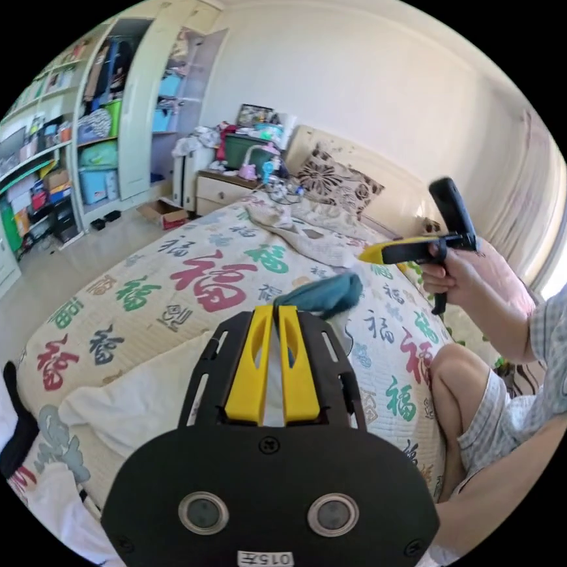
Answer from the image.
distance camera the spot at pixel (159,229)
135.4 centimeters.
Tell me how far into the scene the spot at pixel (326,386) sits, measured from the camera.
6.6 centimeters.
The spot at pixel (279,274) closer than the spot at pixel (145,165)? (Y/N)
Y.
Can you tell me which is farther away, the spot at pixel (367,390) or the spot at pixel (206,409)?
The spot at pixel (367,390).
